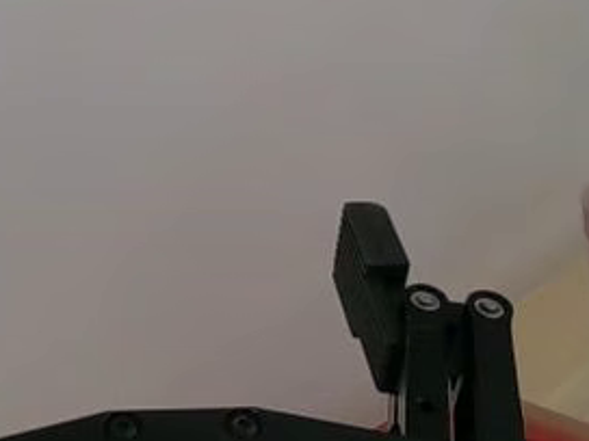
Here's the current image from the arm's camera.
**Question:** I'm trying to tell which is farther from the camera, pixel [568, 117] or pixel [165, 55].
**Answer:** That would be pixel [568, 117].

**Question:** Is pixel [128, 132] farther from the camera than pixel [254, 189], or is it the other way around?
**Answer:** The farther one is pixel [254, 189].

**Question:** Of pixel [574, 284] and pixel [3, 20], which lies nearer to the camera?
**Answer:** It's pixel [3, 20].

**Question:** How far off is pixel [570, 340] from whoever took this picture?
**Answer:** It's about 69.2 cm away.

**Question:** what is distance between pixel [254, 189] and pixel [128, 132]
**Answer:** Around 10.2 cm, point to point.

